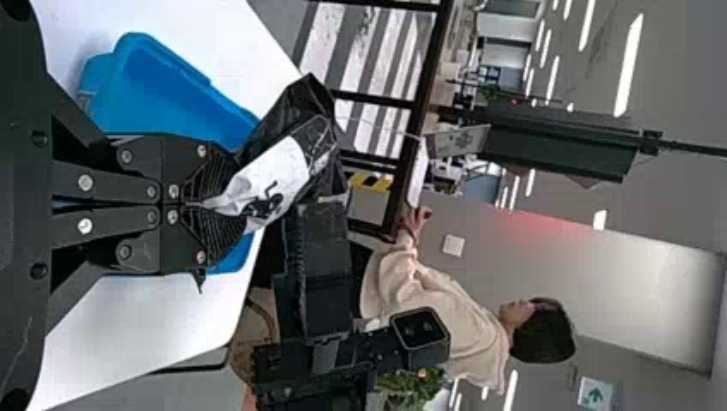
From where the camera sits, does the point at (607,369) lie nearer than the point at (695,384)? Answer yes or no.
no

From where the camera sits, does the point at (369,43) lie nearer than the point at (462,276)? Answer yes or no.
no

From where the camera sits, does the point at (414,178) lie nearer than the point at (81,348)? Answer yes or no.
no

The point at (558,256) — depth? I need it in m. Reply in plain English.
The camera sees the point at (558,256) at a depth of 2.17 m.

